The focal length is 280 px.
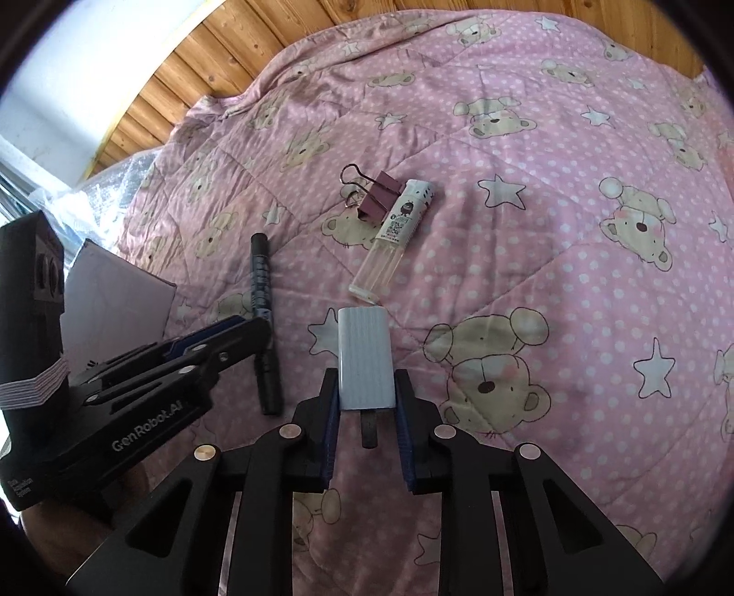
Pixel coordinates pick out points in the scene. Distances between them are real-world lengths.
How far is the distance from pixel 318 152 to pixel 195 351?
203 mm

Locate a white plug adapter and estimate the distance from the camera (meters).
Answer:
[366,358], 0.107 meters

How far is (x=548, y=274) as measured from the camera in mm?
115

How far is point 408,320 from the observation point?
0.456 ft

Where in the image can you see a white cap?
(419,189)

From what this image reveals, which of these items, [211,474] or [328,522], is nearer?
[211,474]

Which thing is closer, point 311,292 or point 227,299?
point 311,292

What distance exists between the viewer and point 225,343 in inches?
4.88

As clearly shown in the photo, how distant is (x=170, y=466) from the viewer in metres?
0.177

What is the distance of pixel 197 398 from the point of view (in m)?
0.090

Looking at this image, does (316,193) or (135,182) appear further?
(135,182)

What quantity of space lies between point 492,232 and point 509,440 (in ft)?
0.336

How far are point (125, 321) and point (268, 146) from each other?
245mm

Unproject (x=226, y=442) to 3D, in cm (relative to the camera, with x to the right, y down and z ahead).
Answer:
(-9.3, 9.5, 16.0)

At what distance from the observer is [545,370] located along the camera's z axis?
0.102m

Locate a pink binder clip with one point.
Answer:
[379,195]

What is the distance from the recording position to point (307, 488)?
0.064 meters

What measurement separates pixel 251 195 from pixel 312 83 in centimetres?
19.2

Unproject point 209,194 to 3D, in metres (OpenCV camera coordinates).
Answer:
(-0.192, -0.137, 0.298)

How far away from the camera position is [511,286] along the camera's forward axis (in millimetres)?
122
